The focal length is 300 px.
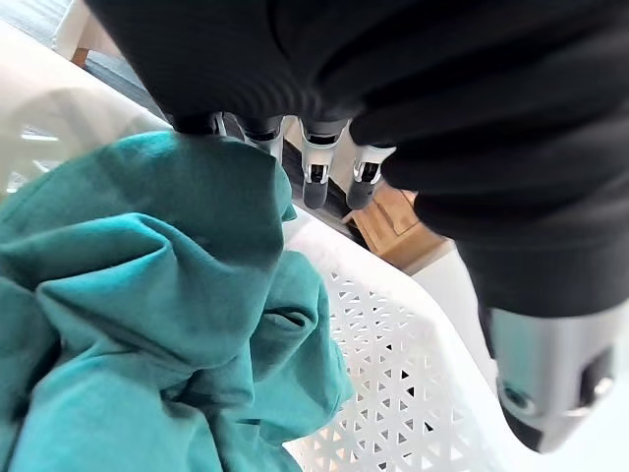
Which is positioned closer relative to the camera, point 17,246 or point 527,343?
point 527,343

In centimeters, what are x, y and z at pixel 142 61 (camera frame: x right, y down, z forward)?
(-4.2, -4.4, 7.0)

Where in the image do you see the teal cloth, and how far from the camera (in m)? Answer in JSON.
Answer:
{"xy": [147, 296], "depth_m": 0.086}

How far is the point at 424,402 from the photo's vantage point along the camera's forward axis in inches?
8.70

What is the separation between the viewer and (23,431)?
0.294ft

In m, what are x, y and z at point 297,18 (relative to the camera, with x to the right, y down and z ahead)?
(-0.004, -0.039, 0.050)

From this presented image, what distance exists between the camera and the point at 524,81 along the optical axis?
1.62 inches

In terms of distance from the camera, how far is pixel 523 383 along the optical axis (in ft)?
0.24

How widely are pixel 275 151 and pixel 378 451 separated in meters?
0.22

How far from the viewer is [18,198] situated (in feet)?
0.36

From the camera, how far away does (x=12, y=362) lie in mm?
99

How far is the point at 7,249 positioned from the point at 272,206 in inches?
4.14

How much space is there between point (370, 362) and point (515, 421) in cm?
17.2

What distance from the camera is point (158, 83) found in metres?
0.07

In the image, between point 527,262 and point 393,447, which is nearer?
point 527,262

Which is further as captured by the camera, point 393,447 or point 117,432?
point 393,447

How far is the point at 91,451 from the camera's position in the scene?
0.281 feet

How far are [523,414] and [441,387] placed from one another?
0.525 feet
